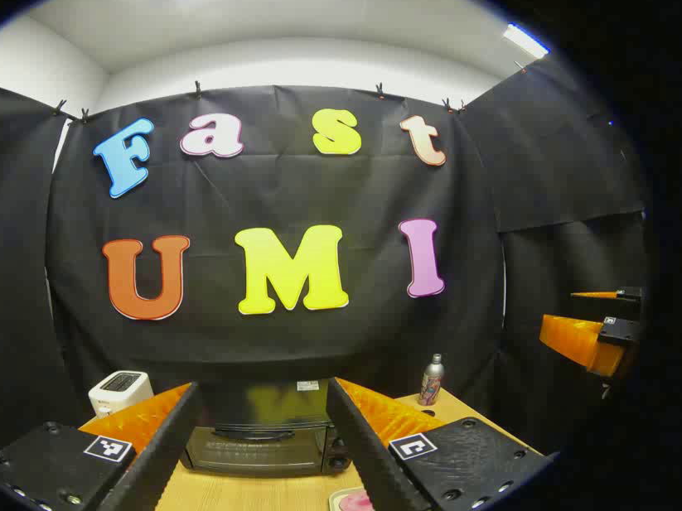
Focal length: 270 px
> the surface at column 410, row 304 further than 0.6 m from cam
yep
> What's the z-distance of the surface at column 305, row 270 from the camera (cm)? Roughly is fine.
approx. 75 cm
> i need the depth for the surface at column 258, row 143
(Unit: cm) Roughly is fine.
approx. 77 cm
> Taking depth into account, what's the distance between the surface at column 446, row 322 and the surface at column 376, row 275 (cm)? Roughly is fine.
approx. 33 cm
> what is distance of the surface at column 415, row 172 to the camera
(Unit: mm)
approx. 916 mm
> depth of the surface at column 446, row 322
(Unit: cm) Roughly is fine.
approx. 86 cm
